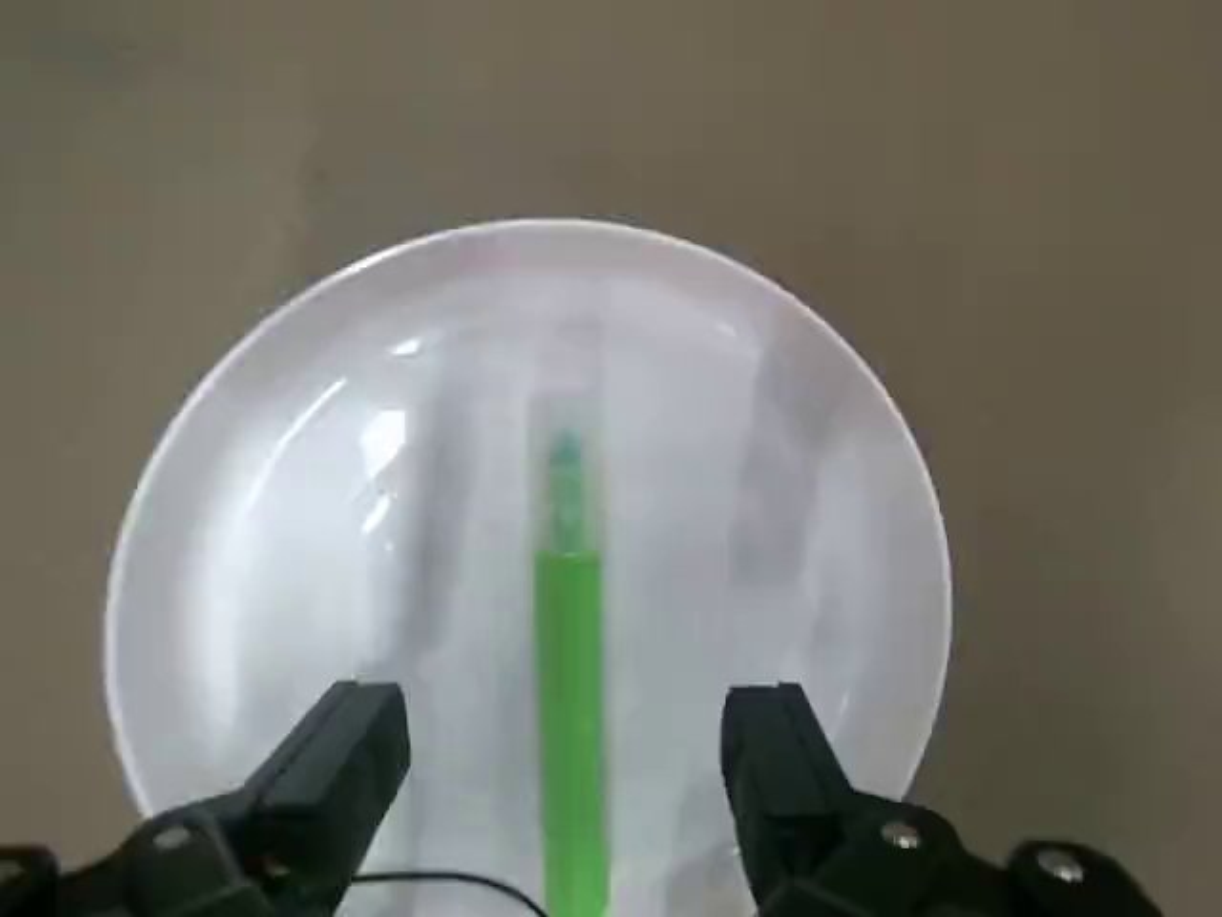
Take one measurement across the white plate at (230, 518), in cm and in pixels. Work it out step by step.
Actual size: about 18.1 cm
Edges: (140, 480), (949, 634)
Apparent size = sqrt((949 - 140)^2 + (634 - 480)^2) = 824 px
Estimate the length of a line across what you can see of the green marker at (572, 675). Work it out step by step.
Actual size: about 1.5 cm
Edges: (538, 677), (601, 675)
Apparent size = sqrt((601 - 538)^2 + (677 - 675)^2) = 63 px
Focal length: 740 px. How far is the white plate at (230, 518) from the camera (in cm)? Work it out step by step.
Depth = focal length * actual size / apparent size = 740 * 18.1 / 824 = 16.3 cm
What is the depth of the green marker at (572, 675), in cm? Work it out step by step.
Depth = focal length * actual size / apparent size = 740 * 1.5 / 63 = 17.6 cm
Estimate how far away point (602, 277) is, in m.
0.160
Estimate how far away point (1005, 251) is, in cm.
18.6
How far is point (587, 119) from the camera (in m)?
0.167
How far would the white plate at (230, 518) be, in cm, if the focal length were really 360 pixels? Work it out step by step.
Depth = focal length * actual size / apparent size = 360 * 18.1 / 824 = 7.9 cm
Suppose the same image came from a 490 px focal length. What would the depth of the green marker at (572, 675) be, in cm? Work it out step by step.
Depth = focal length * actual size / apparent size = 490 * 1.5 / 63 = 11.7 cm
